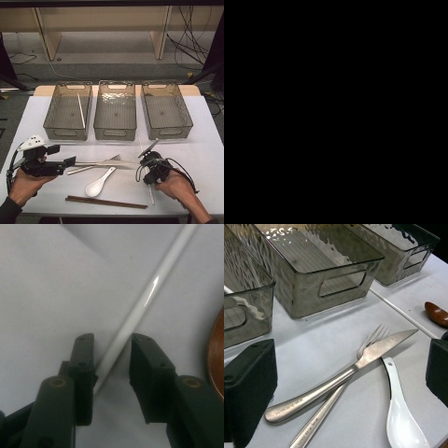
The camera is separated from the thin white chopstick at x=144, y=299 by 11cm.
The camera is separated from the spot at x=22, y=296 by 11cm.
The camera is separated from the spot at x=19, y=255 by 10cm.
